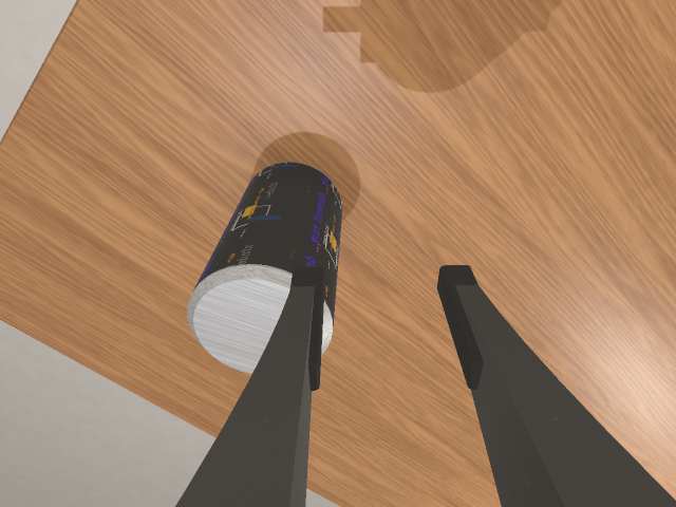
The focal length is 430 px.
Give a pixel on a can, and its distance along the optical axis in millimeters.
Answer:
(264, 261), 179 millimeters

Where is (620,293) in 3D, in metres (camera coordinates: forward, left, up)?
(0.321, -0.212, -0.030)

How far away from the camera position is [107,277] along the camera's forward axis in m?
0.334

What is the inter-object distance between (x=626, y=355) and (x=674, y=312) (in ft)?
0.169

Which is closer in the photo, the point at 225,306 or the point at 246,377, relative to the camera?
the point at 225,306

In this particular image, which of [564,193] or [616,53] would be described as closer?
[616,53]

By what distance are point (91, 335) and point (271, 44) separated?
290 millimetres

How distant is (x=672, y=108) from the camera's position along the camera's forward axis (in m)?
0.246

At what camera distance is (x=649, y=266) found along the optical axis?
30.7 centimetres

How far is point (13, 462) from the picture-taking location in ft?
6.531

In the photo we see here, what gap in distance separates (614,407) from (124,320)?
44.2 cm

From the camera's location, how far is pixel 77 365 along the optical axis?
5.237 feet

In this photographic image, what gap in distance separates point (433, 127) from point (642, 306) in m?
0.221

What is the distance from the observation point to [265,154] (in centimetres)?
27.3

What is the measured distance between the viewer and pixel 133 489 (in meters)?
2.080

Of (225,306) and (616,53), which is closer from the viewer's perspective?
(225,306)

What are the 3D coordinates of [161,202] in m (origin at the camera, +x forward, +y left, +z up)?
(0.296, 0.122, 0.035)

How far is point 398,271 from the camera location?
1.047 ft
